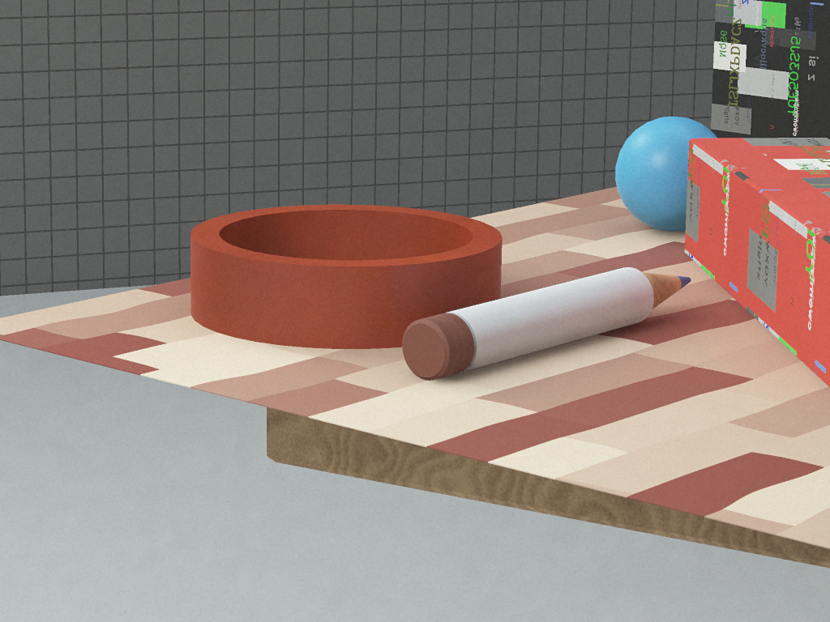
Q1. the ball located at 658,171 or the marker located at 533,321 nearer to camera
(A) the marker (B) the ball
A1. (A)

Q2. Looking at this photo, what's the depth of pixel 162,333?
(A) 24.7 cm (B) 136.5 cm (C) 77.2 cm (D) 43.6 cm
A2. (C)

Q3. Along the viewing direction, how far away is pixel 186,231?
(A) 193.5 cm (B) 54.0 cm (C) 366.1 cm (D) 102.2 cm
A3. (C)

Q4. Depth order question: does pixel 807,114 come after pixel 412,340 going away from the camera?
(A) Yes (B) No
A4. (A)

